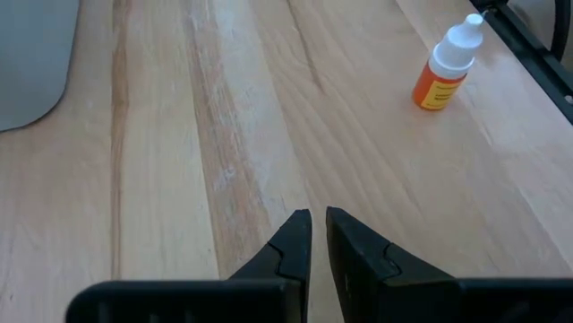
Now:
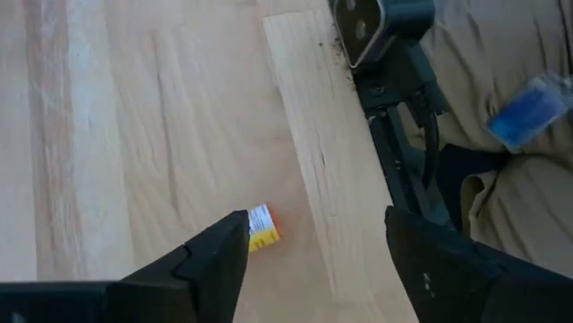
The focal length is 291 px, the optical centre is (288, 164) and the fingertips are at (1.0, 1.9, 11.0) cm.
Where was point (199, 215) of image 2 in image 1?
[341, 88]
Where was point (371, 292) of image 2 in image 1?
[531, 143]
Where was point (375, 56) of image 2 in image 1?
out of view
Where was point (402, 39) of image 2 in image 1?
out of view
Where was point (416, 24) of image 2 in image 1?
out of view
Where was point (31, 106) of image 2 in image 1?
[184, 26]
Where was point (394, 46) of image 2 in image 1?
out of view
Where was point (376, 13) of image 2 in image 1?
out of view
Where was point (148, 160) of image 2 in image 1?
[288, 55]
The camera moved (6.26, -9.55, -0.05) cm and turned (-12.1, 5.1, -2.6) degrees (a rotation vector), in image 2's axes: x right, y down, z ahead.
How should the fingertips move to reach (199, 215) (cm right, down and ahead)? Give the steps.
In image 1: (341, 88)
Lens distortion: small
With the camera's turn undone = (341, 88) rotated by (12.1, -5.1, 2.6) degrees = (323, 21)
Parallax in y = 21 - 215 = -194 px
Pixels from centre = 21 - 164 = -143 px
Depth = (focal length * move down - pixels from centre * move ahead) / parallax = (291 * (-9.55) - (-143) * (-0.05)) / (-194) = (-2779.05 - 7.15) / (-194) = -2786.2 / (-194) = 14.4 cm
Right of the camera = (x - centre x) * depth / focal length = (199 - 288) * 14.4 / 291 = -4.4 cm
Down from the camera = (y - centre y) * depth / focal length = (215 - 164) * 14.4 / 291 = 2.5 cm
From the fingertips = (right, down, depth) - fingertips = (-4.4, 2.5, 14.4) - (1.0, 1.9, 11.0) = (-5.4, 0.6, 3.4) cm
Between the fingers? no
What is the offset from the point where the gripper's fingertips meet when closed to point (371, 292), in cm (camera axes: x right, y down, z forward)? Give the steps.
In image 1: (531, 143)
Lens distortion: small
With the camera's turn undone = (531, 143) rotated by (12.1, -5.1, 2.6) degrees = (499, 93)
Parallax in y = 93 - 292 = -199 px
Pixels from centre = 93 - 164 = -71 px
Depth = (focal length * move down - pixels from centre * move ahead) / parallax = (291 * (-9.55) - (-71) * (-0.05)) / (-199) = (-2779.05 - 3.55) / (-199) = -2782.6 / (-199) = 14.0 cm
Right of the camera = (x - centre x) * depth / focal length = (371 - 288) * 14.0 / 291 = 4.0 cm
Down from the camera = (y - centre y) * depth / focal length = (292 - 164) * 14.0 / 291 = 6.2 cm
From the fingertips = (right, down, depth) - fingertips = (4.0, 6.2, 14.0) - (1.0, 1.9, 11.0) = (3.0, 4.3, 3.0) cm
Between the fingers? no
